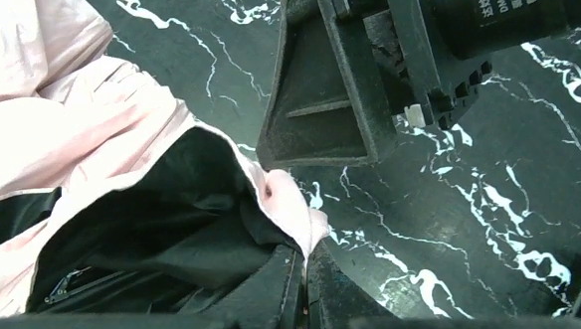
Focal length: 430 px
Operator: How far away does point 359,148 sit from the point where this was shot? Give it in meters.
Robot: Somewhere near 0.171 metres.
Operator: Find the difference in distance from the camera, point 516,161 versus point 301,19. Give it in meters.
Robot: About 0.167 metres.
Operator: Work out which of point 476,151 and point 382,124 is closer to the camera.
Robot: Point 382,124 sits closer.
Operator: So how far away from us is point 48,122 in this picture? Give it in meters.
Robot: 0.211 metres, roughly.
